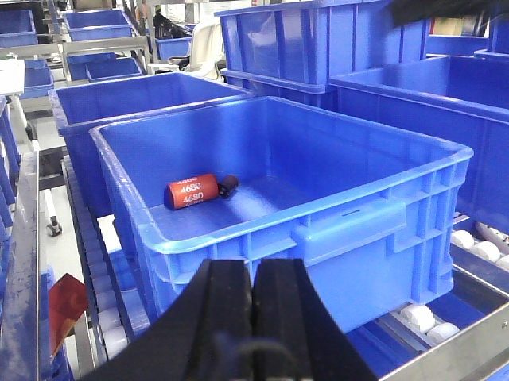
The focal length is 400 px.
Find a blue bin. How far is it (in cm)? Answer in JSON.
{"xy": [374, 227], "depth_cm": 33.4}
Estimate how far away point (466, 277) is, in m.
0.45
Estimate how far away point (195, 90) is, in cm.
95.6
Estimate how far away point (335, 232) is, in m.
0.32
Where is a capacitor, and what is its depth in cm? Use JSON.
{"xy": [192, 191], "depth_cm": 65.4}
